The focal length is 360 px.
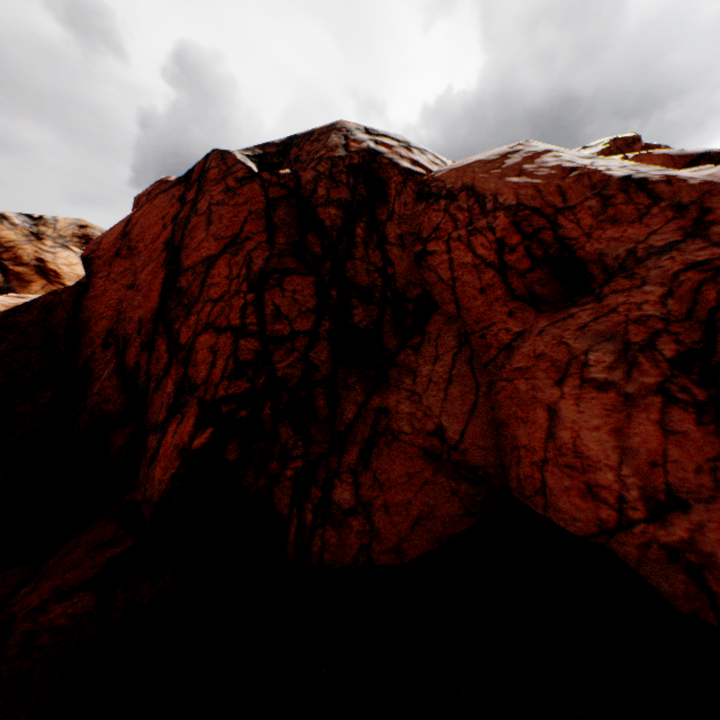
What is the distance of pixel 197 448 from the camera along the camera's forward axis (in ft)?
22.9

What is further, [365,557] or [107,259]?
[107,259]

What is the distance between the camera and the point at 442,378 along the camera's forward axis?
813 centimetres

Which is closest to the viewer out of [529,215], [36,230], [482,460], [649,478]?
[649,478]

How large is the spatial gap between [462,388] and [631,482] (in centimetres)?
345

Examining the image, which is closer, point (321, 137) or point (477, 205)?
point (477, 205)

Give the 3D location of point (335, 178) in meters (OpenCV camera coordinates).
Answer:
(-0.66, -4.97, 9.84)

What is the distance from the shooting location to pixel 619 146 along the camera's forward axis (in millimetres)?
30297

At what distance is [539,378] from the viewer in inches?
267

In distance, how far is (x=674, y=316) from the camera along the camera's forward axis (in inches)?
236

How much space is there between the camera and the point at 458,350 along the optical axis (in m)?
8.48

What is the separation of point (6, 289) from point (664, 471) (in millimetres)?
38222

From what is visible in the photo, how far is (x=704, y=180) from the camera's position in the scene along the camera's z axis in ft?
21.9

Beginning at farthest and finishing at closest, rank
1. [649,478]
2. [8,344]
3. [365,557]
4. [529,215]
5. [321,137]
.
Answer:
[321,137] > [8,344] > [529,215] > [365,557] > [649,478]

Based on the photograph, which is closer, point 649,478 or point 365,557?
point 649,478

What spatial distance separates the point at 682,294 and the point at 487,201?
446cm

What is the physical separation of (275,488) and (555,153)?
34.3ft

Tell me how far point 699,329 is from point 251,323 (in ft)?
26.1

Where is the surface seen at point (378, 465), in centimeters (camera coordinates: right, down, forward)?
(36, 207, 707)

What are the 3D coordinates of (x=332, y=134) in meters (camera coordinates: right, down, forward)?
(-0.86, -7.07, 11.29)

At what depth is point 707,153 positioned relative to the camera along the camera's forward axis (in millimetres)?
13375

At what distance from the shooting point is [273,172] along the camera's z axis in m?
10.0

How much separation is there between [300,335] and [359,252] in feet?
9.88
